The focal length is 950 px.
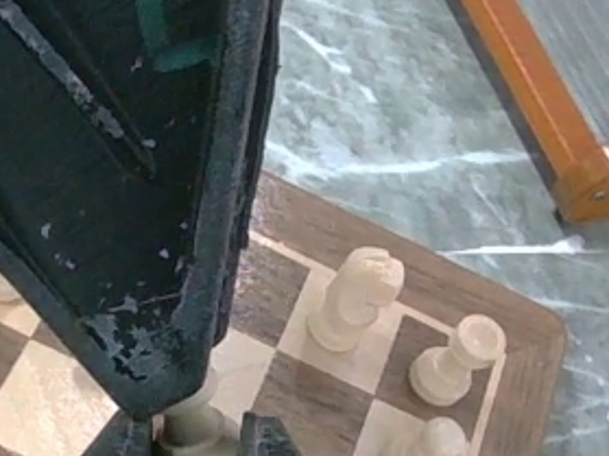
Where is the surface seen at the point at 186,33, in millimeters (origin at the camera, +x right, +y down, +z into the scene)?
(-14, -22, 109)

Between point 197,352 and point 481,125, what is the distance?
265 millimetres

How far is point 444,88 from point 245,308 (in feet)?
0.485

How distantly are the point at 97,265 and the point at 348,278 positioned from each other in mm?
138

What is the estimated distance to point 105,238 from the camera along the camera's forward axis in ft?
0.386

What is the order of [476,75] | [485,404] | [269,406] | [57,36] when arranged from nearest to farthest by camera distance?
[57,36] → [269,406] → [485,404] → [476,75]

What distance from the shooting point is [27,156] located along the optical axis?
0.113 meters

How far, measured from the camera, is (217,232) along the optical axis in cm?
11.8

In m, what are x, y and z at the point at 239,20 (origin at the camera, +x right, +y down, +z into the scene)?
(-0.007, -0.022, 0.106)

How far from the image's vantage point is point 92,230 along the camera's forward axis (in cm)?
11.7

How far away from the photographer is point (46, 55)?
108 mm

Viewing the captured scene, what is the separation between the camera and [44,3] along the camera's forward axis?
0.107m

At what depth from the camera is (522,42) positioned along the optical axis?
1.201 ft

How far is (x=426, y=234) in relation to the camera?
337mm

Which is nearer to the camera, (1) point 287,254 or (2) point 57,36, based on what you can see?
(2) point 57,36

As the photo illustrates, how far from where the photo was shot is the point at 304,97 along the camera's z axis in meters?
0.353

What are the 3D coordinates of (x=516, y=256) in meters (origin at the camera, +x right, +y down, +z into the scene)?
(0.074, 0.011, 0.343)

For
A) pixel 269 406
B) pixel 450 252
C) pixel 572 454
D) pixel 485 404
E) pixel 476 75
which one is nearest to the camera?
pixel 269 406

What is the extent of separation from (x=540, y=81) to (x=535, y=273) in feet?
0.231

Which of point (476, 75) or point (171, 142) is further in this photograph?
point (476, 75)

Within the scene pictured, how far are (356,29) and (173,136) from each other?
0.276 meters

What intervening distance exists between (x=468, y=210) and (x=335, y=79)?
0.228ft

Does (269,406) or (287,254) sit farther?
(287,254)
